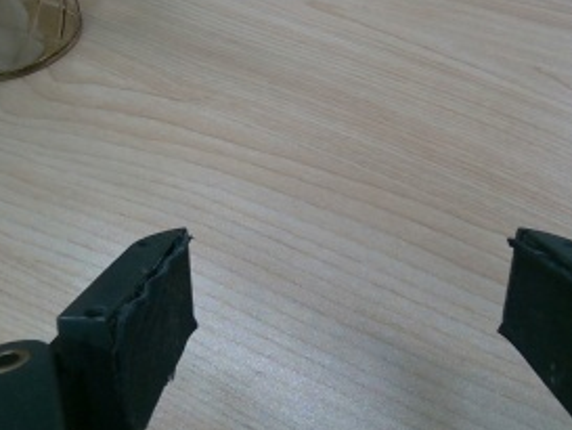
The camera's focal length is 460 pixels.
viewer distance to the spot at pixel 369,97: 0.196 meters
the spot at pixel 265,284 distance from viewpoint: 0.147 meters
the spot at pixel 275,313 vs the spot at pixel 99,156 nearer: The spot at pixel 275,313
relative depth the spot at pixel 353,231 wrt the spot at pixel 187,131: -0.029 meters
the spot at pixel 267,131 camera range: 0.186 meters
